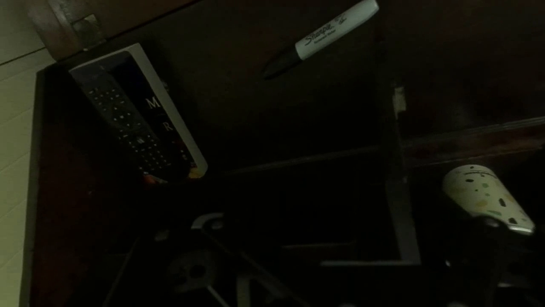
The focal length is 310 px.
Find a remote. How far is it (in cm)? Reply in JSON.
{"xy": [127, 123], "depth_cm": 40.4}
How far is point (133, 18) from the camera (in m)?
0.374
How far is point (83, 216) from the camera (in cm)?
44.4
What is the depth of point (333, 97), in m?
0.370
